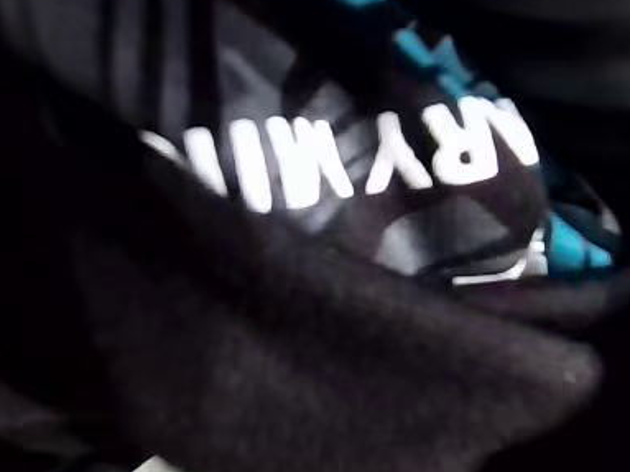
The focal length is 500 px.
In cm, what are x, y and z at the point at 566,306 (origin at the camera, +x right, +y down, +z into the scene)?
(3.5, 1.0, 6.9)

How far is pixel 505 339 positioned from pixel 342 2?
0.154 feet

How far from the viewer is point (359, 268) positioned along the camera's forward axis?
0.063 m

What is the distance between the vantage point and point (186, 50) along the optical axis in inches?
2.50

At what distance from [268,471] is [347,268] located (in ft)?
0.099

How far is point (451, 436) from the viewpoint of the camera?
2.58 inches

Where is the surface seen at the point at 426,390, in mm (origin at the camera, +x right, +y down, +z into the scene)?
(15, 20, 66)

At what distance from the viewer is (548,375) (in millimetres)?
61

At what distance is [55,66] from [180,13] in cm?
1.8

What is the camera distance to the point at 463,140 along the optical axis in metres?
0.062

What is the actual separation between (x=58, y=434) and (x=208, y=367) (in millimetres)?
42

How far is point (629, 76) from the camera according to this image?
56 mm

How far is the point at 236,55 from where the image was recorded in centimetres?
6.4

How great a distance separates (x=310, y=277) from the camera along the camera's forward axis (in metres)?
0.064

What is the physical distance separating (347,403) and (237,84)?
45 millimetres

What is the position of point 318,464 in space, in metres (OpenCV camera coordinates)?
(0.001, 0.030, 0.070)

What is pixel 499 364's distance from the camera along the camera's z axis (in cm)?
6.2
